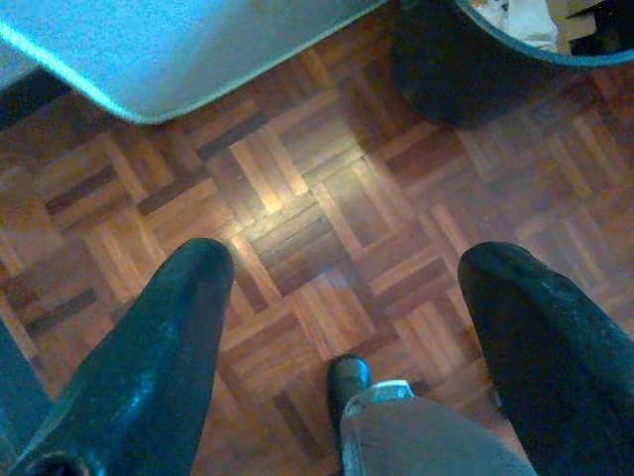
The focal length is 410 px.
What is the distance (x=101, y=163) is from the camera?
654 mm

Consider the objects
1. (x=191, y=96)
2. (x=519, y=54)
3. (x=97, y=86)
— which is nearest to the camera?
(x=519, y=54)

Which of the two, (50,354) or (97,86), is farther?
(50,354)

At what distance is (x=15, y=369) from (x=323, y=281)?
48.4 centimetres

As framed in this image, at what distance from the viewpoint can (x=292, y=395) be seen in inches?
24.76

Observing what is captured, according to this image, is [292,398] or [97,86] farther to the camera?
[292,398]

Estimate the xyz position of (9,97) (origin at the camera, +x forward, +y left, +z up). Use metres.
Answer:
(0.606, 0.469, 0.215)

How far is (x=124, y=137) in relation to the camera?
65.5 centimetres

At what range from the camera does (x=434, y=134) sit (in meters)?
0.65

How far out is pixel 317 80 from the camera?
654 mm

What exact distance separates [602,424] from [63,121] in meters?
0.79

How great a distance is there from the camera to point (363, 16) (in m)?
0.65

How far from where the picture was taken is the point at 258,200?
64.3 cm

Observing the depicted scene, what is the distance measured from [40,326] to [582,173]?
2.984ft

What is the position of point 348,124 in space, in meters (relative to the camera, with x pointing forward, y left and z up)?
(0.647, -0.046, 0.185)

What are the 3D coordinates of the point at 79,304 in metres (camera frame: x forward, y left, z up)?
(0.645, 0.386, -0.105)

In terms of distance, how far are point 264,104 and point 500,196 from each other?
40.9 cm

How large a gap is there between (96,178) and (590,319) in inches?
28.50

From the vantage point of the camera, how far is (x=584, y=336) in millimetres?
63

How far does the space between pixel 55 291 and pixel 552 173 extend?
823 mm

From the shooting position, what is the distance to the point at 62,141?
0.66 m

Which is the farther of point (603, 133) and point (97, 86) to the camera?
point (603, 133)

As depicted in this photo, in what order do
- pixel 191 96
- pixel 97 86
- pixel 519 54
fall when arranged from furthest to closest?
pixel 191 96, pixel 97 86, pixel 519 54
